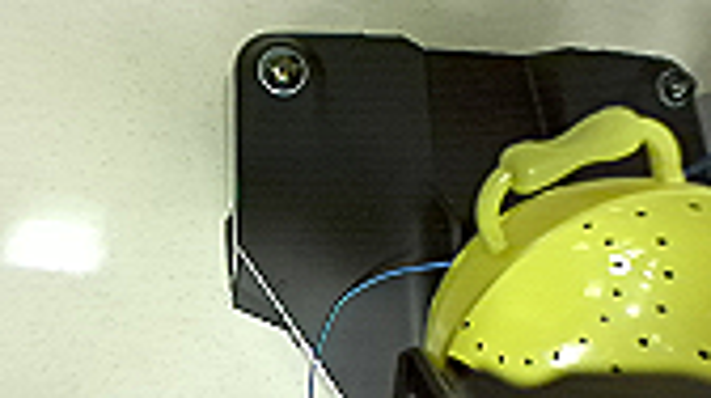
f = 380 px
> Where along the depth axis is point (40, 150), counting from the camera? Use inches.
~26 in
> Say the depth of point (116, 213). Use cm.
~67 cm
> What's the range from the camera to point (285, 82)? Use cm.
~44 cm
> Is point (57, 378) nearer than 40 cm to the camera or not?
no
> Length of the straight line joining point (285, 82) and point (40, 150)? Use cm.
~51 cm
